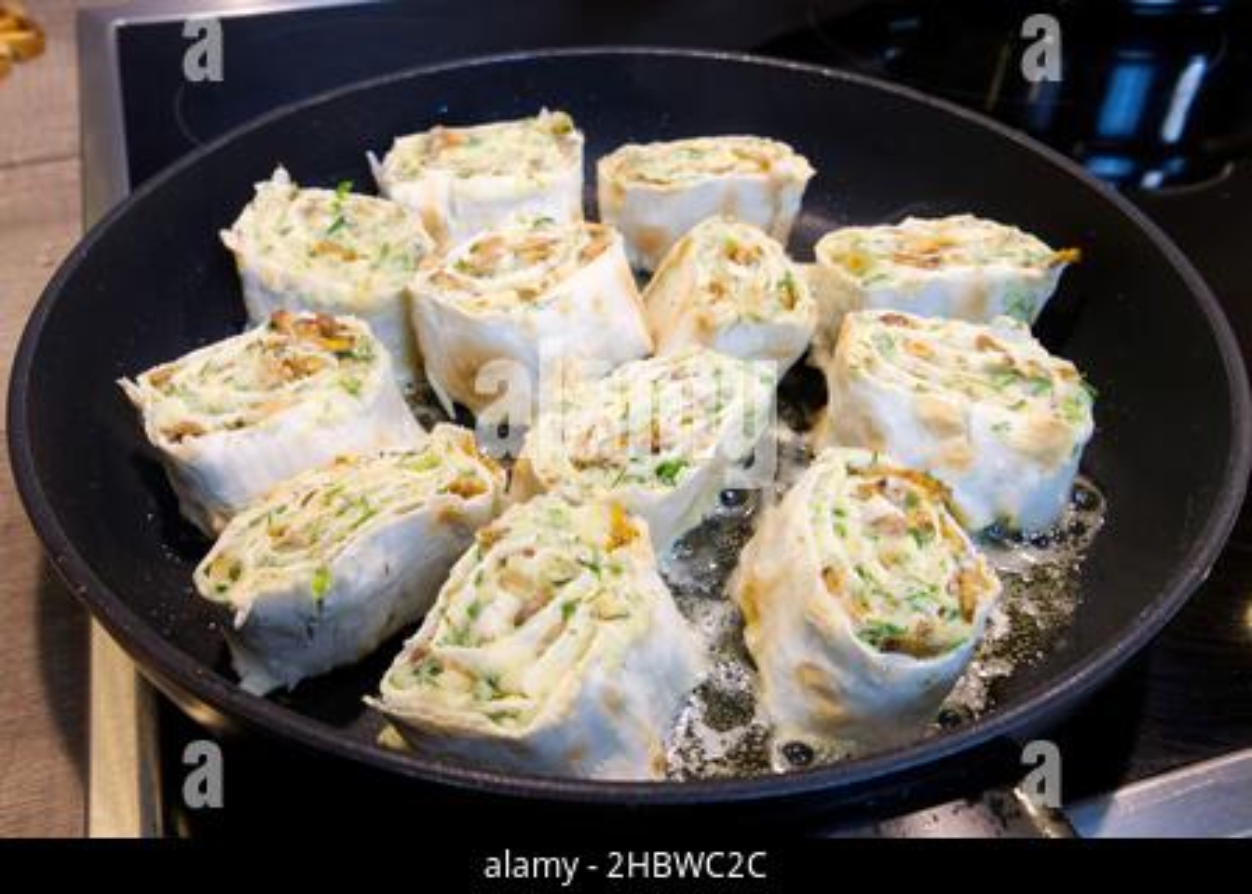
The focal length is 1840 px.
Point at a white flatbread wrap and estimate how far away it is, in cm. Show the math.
Location: (549, 649)
Endpoints: (395, 722), (669, 593)
Size in the image = √((669 − 395)² + (722 − 593)²) = 303 px
Physical size ≈ 6.0 cm
Distance = focal length × physical size / size in the image = 1840 × 6.0 / 303 = 36.4 cm
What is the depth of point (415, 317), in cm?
45.0
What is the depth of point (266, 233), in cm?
46.1
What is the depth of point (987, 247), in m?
0.46
